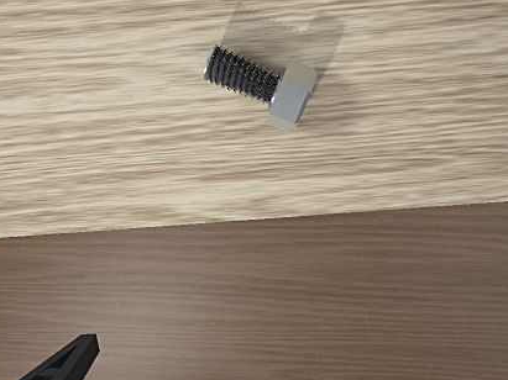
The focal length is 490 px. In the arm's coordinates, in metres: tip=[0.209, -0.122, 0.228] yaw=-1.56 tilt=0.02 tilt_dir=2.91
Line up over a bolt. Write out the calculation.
Bolt: at (255, 82)
Going straight down, the gripper lands at: (325, 126)
Error right in the picture: about -0.037 m
Error up in the picture: about 0.028 m
Picture right, in the arm's axes = (cos(yaw), sin(yaw)) = (cos(-1.56), sin(-1.56)) = (0.011, -1.000)
Picture up, in the arm's axes = (-sin(yaw), cos(yaw)) = (1.000, 0.011)
Move = error right * picture right + error up * picture up = -0.037 * (0.011, -1.000) + 0.028 * (1.000, 0.011) = (0.028, 0.037) m
New position = tip + move = (0.209, -0.122) + (0.028, 0.037) = (0.237, -0.085) m
Distance to move = sqrt(0.028^2 + 0.037^2) = 0.046 m
Lined up before the move (within 0.02 m)? 0.046 >= 0.02, so no
